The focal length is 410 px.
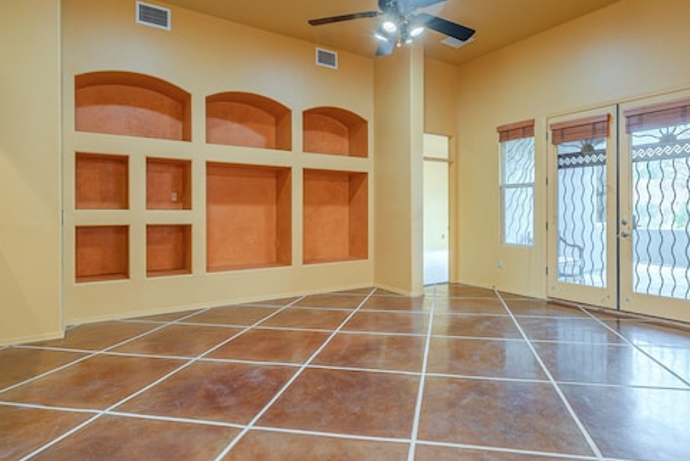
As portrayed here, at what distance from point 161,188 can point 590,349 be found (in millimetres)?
5232

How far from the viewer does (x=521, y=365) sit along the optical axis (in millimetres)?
3142

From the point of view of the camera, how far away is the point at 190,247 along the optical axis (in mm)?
5296

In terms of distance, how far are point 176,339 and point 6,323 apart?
1.45 m

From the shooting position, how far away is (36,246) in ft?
13.4

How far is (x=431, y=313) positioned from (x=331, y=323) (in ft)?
3.90

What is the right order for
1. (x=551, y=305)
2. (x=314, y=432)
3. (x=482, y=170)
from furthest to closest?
1. (x=482, y=170)
2. (x=551, y=305)
3. (x=314, y=432)

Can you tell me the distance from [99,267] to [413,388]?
4208 mm

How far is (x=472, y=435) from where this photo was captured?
222 cm

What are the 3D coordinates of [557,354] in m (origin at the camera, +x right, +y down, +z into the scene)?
(1.79, 1.04, 3.35)

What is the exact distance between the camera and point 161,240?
18.5 ft

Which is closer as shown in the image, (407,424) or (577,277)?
(407,424)

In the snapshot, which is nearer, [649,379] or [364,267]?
[649,379]

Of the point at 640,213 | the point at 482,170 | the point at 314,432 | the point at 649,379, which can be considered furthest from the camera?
the point at 482,170

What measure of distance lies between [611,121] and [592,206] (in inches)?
40.7

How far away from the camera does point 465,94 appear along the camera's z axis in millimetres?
6435

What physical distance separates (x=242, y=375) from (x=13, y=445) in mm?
1246

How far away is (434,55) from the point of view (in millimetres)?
6125

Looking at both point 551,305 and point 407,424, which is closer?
point 407,424

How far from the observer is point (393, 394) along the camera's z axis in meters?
2.76

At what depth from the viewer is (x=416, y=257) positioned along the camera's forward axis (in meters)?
5.71

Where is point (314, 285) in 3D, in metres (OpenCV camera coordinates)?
(-0.41, 0.77, 6.05)

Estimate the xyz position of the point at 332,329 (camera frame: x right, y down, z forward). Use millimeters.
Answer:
(-100, 996, 4266)
